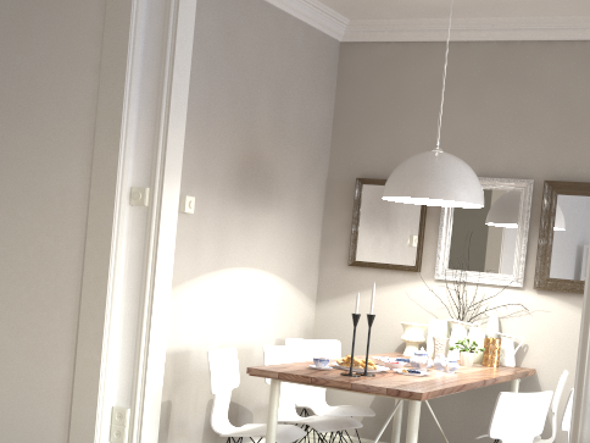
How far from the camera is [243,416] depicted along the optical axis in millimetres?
6196

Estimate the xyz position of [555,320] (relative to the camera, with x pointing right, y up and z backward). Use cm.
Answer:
(152, -58, -629)

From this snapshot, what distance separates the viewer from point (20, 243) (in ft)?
17.1

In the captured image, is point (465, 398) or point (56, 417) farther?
point (465, 398)

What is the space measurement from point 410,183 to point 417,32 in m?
1.63

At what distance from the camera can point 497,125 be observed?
21.4 ft

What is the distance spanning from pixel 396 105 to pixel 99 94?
2365mm

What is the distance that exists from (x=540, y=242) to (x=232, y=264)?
5.97ft

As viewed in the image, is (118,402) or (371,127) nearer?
(118,402)

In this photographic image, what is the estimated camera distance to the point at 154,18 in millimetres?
5103

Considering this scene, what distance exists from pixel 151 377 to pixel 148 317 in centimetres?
29

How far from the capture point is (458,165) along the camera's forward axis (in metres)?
5.51

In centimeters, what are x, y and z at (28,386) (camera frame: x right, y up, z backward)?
(-128, -79, -513)

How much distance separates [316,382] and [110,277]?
107 cm

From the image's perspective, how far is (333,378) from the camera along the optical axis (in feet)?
15.6

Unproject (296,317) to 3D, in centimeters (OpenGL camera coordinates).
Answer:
(1, -60, -674)

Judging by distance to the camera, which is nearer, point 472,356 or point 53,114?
point 53,114

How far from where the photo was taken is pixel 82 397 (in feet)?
16.3

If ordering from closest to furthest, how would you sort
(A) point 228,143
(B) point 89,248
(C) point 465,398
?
(B) point 89,248
(A) point 228,143
(C) point 465,398

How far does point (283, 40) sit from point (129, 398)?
239 cm

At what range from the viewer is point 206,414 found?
582 centimetres

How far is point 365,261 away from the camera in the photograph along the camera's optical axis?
6836 mm

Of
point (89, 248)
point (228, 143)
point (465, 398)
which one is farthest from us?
point (465, 398)
